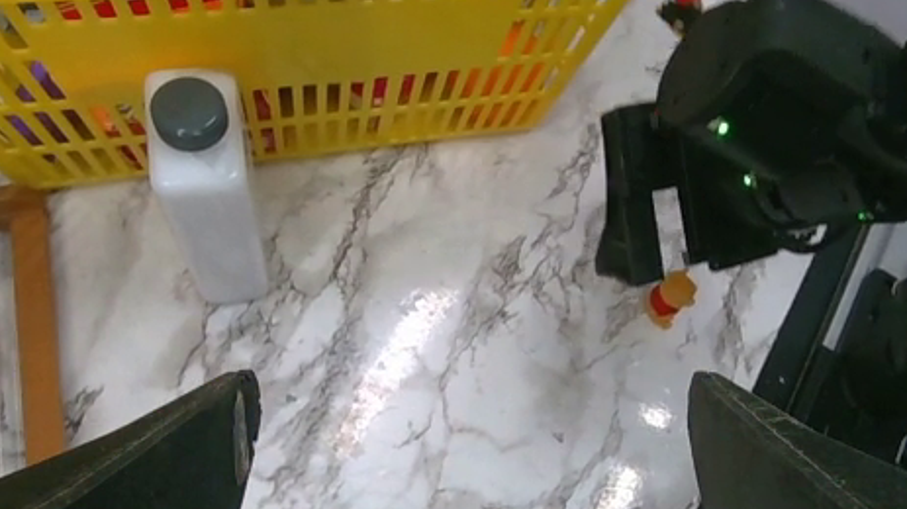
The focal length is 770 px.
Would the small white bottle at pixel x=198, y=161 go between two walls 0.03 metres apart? no
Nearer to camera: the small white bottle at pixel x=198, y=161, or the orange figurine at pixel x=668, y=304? The small white bottle, I think.
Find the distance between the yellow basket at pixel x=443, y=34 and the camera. It's about 45.2 centimetres away.
